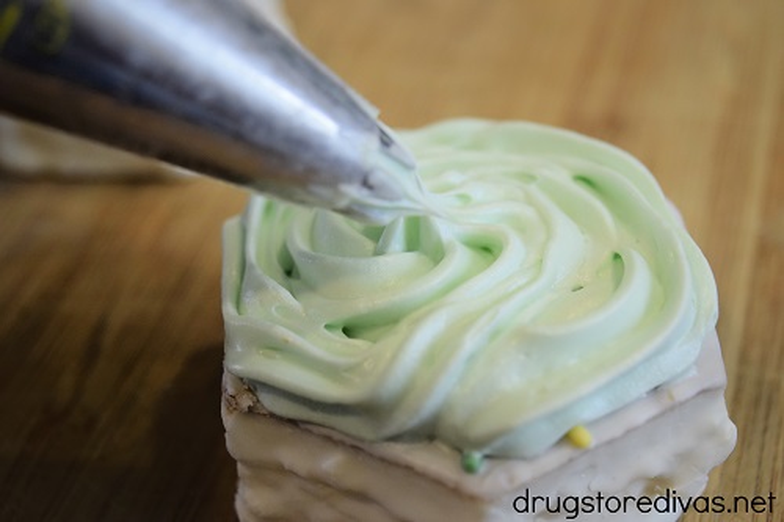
Grasp planning: width of the small round cake at (477, 340) (centimeters)?

6.5 centimeters

